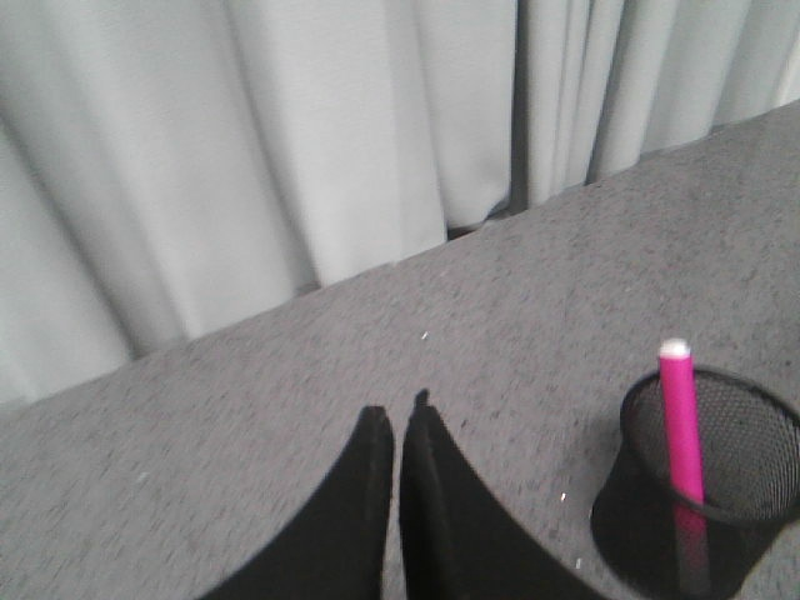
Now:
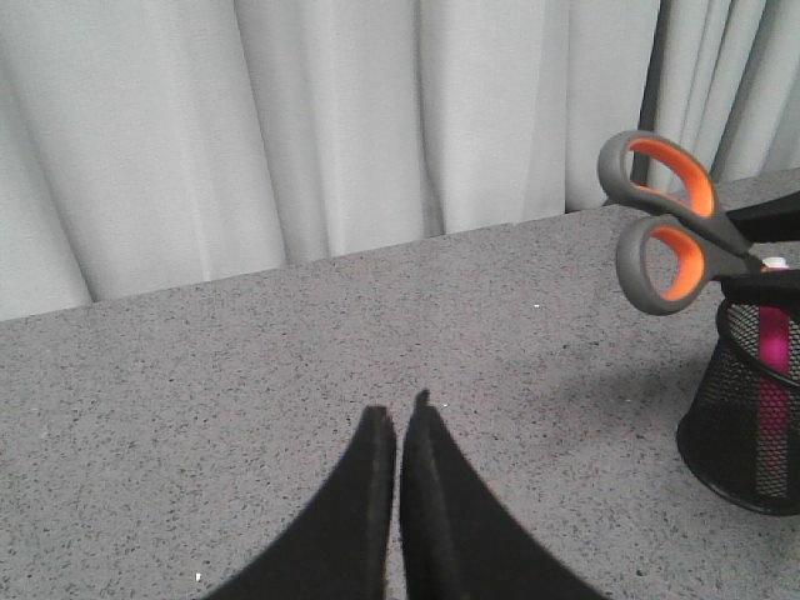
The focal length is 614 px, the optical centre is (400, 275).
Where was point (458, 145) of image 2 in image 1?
[317, 194]
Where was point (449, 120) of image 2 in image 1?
[301, 169]
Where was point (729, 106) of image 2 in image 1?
[600, 101]
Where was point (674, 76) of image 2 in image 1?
[542, 82]
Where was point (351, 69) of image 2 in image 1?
[165, 137]
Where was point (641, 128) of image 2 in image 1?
[515, 130]
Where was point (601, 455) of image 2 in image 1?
hidden
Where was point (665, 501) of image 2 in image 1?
out of view
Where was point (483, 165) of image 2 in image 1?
[349, 211]
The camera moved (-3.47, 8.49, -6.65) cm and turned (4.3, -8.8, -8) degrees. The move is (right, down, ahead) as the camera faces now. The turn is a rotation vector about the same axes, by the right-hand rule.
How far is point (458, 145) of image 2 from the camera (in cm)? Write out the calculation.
Match in image 1: (317, 194)
Lens distortion: small
With the camera's turn undone = (317, 194) rotated by (-4.3, 8.8, 8) degrees = (420, 237)
Parallax in y = 237 − 145 = 92 px
Pixels from centre = 237 − 275 = -38 px
Depth = (focal length × move down − pixels from centre × move ahead) / parallax = (614 × 8.49 − (-38) × (-6.65)) / 92 = (5212.86 − 252.7) / 92 = 4960.16 / 92 = 53.9 cm
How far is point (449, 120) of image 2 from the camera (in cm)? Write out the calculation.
Match in image 1: (301, 169)
Lens distortion: small
With the camera's turn undone = (301, 169) rotated by (-4.3, 8.8, 8) degrees = (409, 211)
Parallax in y = 211 − 120 = 91 px
Pixels from centre = 211 − 275 = -64 px
Depth = (focal length × move down − pixels from centre × move ahead) / parallax = (614 × 8.49 − (-64) × (-6.65)) / 91 = (5212.86 − 425.6) / 91 = 4787.26 / 91 = 52.6 cm
